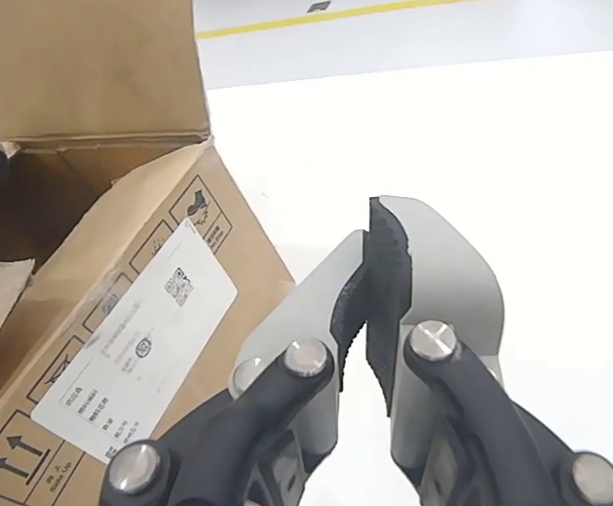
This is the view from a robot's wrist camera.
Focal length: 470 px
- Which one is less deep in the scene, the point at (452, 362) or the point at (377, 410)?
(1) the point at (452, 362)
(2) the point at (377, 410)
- 1
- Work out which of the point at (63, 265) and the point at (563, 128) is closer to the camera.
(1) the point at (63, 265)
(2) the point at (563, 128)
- 1
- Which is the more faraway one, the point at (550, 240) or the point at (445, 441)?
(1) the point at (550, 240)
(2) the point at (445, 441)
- 1
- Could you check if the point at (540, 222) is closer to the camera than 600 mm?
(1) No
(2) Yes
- 2
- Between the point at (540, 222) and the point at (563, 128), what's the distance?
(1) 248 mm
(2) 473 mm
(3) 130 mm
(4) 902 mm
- 3
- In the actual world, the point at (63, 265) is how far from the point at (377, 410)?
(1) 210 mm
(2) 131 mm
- 1
